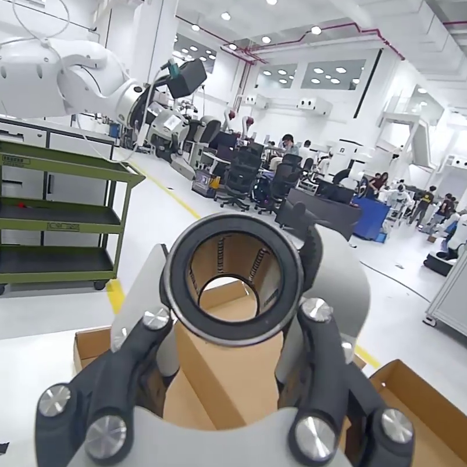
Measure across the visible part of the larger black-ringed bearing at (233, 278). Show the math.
Physical span ≈ 4.8 cm
Opposite edges: (214, 342), (252, 217)
Span in pixels = √((252 - 214)² + (342 - 217)²) = 131 px
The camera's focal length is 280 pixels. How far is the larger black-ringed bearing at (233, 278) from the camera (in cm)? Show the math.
Distance = focal length · physical span / span in pixels = 280 · 4.8 / 131 = 10.3 cm
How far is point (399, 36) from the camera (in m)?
4.175
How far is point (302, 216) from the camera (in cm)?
345.6
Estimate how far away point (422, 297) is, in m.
2.869
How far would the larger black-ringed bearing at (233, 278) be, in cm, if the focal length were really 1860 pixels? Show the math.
Distance = focal length · physical span / span in pixels = 1860 · 4.8 / 131 = 68.2 cm
